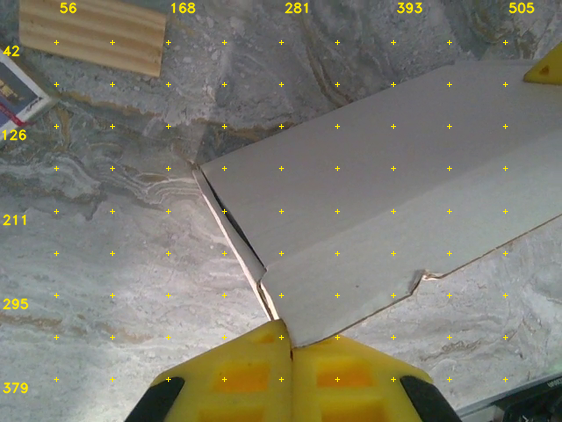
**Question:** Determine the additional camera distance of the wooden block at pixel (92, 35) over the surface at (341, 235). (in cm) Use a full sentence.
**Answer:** The depth gap between the surface at (341, 235) and the farther wooden block at pixel (92, 35) is 6.1 cm.

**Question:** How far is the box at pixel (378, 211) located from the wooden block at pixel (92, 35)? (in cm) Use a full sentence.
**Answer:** The distance of the box at pixel (378, 211) from the wooden block at pixel (92, 35) is about 15.5 cm.

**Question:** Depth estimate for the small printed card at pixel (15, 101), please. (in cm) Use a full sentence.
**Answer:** From the viewpoint of this photo, the small printed card at pixel (15, 101) is 15.4 cm away.

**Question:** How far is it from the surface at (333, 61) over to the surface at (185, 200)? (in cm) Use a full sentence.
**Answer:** As the crow flies, the surface at (333, 61) to the surface at (185, 200) is 12.7 cm.

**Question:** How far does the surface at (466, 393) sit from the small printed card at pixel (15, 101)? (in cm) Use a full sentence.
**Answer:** Between the small printed card at pixel (15, 101) and the surface at (466, 393), the distance is 45.8 cm.

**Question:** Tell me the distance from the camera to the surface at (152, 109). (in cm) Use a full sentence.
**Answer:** The depth of the surface at (152, 109) is 19.0 cm.

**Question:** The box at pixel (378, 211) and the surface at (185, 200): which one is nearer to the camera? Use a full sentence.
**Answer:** When the box at pixel (378, 211) and the surface at (185, 200) are compared by distance to the camera, the closer is the box at pixel (378, 211).

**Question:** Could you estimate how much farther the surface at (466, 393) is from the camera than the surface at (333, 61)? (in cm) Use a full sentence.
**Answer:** In this image, the surface at (466, 393) is behind the surface at (333, 61) by roughly 15.4 cm.

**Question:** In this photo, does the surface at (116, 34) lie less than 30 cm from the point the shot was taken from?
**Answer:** Yes

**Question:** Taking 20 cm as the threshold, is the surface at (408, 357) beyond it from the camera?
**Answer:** Yes

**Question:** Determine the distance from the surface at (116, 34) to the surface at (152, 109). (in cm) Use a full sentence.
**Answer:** Going straight from the surface at (116, 34) to the surface at (152, 109) covers 4.0 cm.

